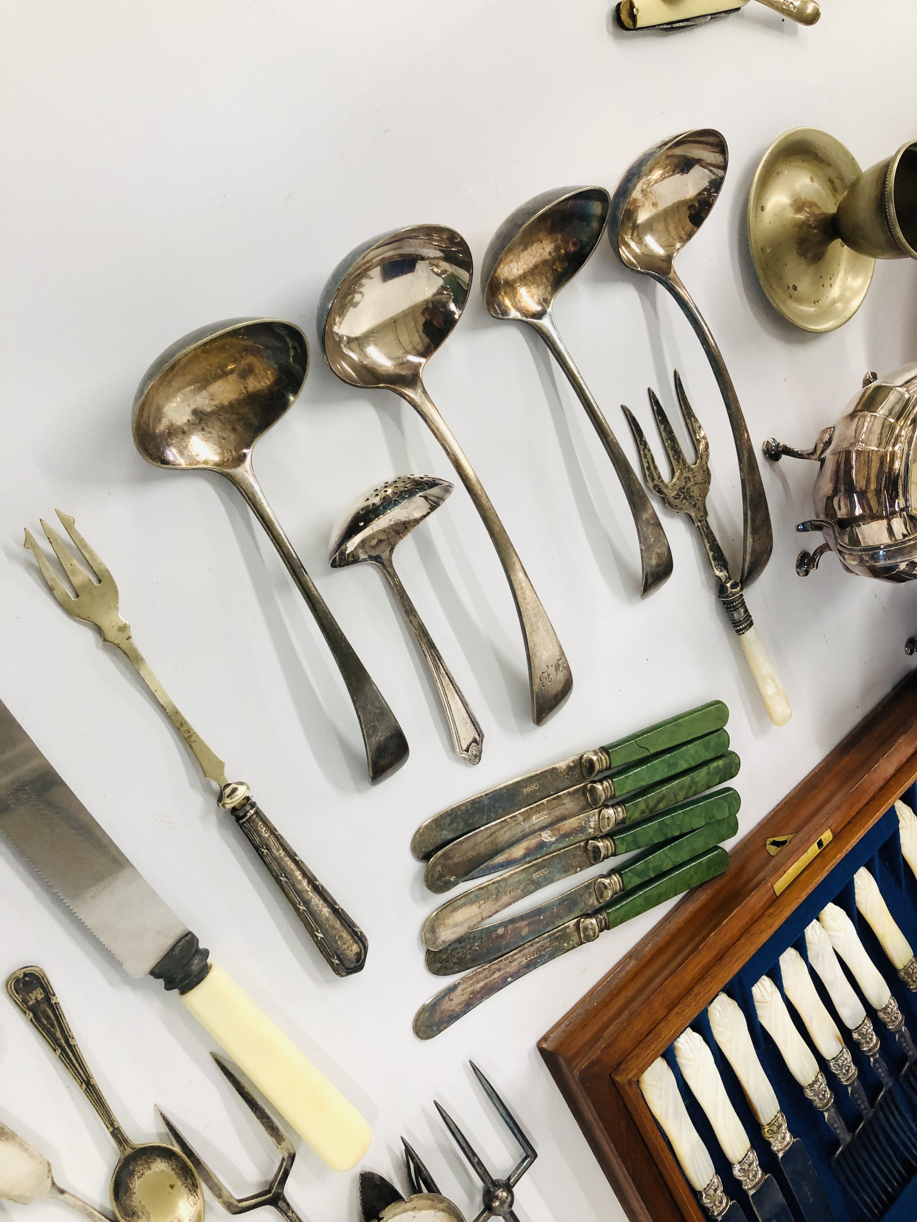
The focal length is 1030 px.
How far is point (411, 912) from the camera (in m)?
0.36
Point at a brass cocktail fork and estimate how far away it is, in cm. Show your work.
Location: (231, 792)
Edges: (44, 521), (360, 968)
Size in pixels = sqrt((360 - 44)^2 + (968 - 521)^2) = 547 px
Real size: about 17.4 cm
Distance from the camera = focal length * real size / size in pixels = 1030 * 17.4 / 547 = 32.8 cm
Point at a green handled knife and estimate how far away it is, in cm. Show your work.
Location: (560, 942)
Edges: (413, 1023), (727, 852)
Size in pixels = sqrt((727 - 413)^2 + (1023 - 852)^2) = 358 px
Real size: about 13.3 cm
Distance from the camera = focal length * real size / size in pixels = 1030 * 13.3 / 358 = 38.3 cm
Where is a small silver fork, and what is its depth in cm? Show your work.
Location: (695, 506)
Edges: (651, 391), (783, 723)
Size in pixels = sqrt((783 - 651)^2 + (723 - 391)^2) = 357 px
Real size: about 14.9 cm
Distance from the camera = focal length * real size / size in pixels = 1030 * 14.9 / 357 = 43.0 cm
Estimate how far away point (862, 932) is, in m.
0.46
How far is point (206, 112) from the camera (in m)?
0.32
